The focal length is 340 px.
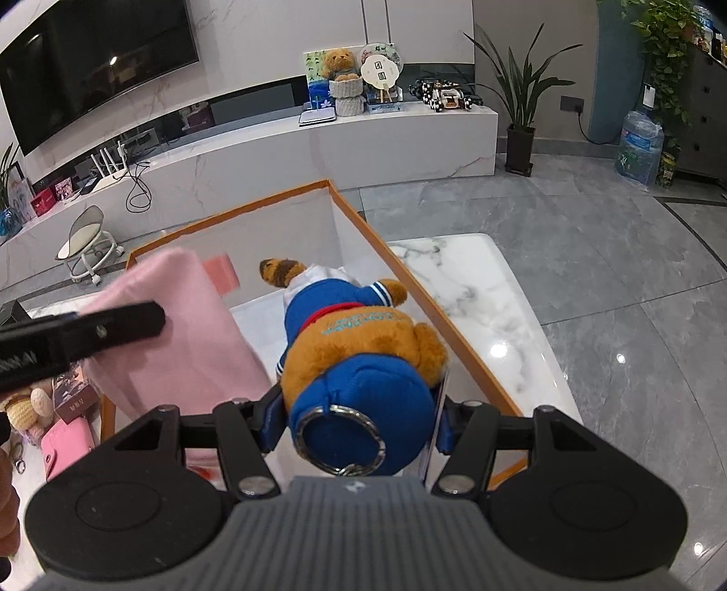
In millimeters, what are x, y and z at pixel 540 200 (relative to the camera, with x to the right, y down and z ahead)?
(755, -437, 1217)

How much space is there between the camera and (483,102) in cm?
135.3

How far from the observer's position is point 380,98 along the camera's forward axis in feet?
4.002

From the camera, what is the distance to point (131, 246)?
1352 millimetres

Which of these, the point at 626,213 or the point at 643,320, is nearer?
the point at 643,320

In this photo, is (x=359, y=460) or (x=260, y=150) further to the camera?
(x=260, y=150)

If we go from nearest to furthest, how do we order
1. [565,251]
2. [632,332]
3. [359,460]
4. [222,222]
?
1. [359,460]
2. [222,222]
3. [632,332]
4. [565,251]

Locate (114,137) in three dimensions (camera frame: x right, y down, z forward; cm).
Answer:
(-123.9, -85.6, 124.7)

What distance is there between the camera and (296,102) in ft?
4.383

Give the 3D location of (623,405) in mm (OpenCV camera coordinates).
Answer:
(636, 238, 605)

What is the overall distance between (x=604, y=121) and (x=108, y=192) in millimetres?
2663

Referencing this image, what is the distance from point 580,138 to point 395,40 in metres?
1.197

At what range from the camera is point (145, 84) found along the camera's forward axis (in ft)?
3.604

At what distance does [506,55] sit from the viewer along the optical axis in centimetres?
116.9

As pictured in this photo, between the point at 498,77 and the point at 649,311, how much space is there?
1098mm

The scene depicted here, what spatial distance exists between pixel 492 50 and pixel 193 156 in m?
1.413

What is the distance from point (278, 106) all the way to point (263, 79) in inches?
6.21

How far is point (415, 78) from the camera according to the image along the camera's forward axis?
1.283 meters

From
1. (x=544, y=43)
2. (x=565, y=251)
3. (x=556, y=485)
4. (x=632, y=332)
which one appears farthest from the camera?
(x=544, y=43)

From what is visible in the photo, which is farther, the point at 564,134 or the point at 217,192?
the point at 564,134

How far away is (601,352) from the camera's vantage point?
2.344ft

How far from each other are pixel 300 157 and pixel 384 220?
43.8 cm

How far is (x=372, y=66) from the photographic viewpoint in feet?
3.782
